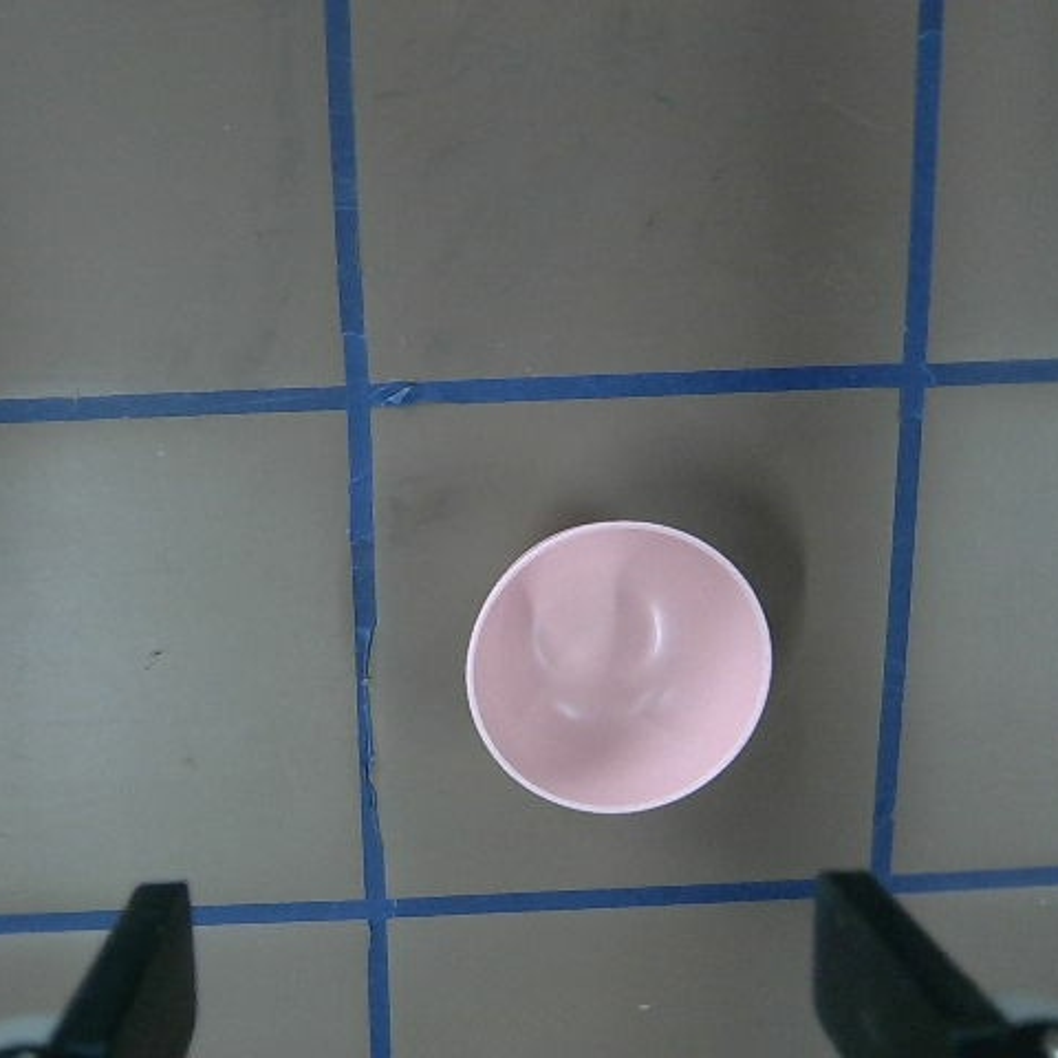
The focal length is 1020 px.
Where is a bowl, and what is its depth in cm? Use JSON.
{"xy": [620, 651], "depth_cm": 45.2}
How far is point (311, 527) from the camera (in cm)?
44.0
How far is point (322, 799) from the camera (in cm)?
46.6
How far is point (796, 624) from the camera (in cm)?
45.5
